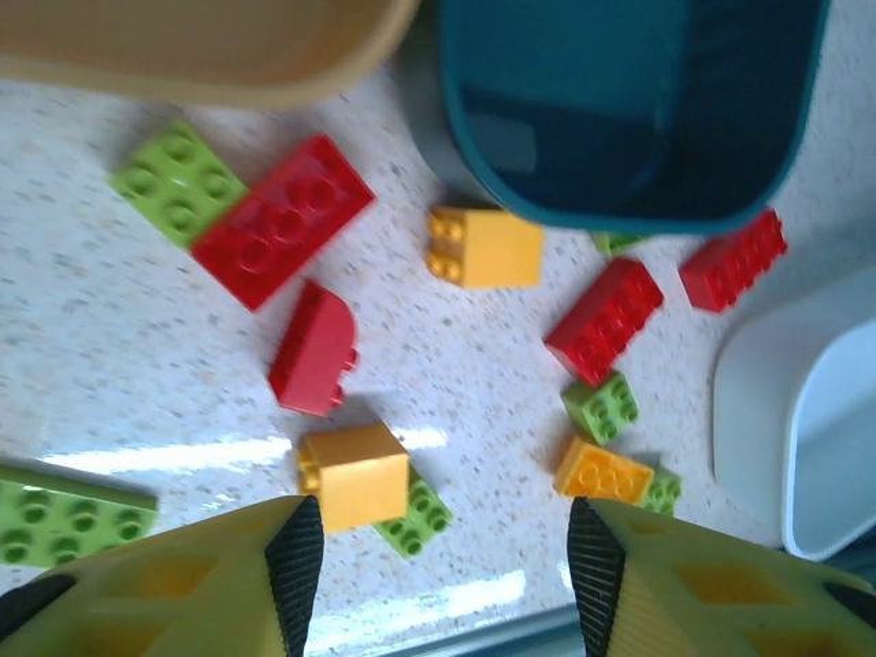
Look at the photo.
To bring the yellow brick at <479, 247> to the green brick at <174, 181>, should the robot move it toward the left or the right side of the image? -> Left
Which vertical image direction should the gripper follow to line up with the green brick at <174, 181>? -> Up
